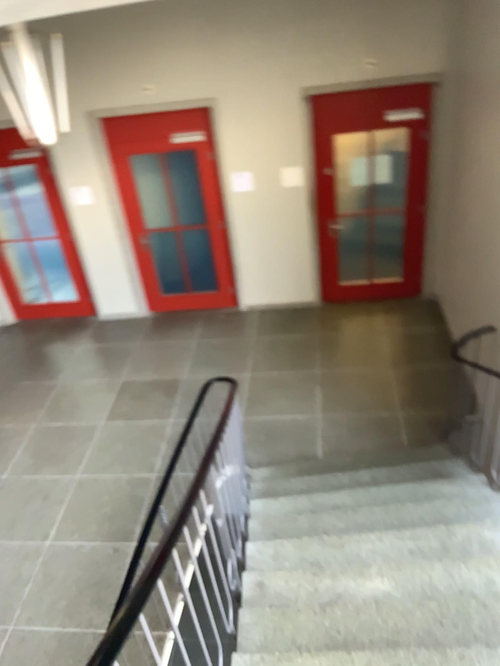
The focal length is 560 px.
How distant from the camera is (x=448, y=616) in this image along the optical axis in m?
2.43

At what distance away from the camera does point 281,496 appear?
3.88m

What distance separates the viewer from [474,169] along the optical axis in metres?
4.80

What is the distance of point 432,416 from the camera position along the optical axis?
4934mm

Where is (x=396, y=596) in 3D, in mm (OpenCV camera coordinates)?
(671, 1228, 2602)

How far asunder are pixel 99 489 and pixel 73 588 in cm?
92

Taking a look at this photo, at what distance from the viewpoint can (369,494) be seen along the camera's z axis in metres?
3.80

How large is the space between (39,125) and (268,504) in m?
2.98

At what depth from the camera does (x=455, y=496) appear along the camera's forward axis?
12.0 ft

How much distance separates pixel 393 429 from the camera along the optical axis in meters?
4.89

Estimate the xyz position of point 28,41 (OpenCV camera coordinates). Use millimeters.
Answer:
(-1402, -1827, 3539)

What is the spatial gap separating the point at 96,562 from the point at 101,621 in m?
0.47

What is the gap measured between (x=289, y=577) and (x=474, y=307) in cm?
300

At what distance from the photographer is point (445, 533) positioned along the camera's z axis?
3172 millimetres

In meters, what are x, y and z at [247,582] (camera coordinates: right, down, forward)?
(-0.02, 1.25, 2.79)

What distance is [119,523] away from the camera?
4.38 meters
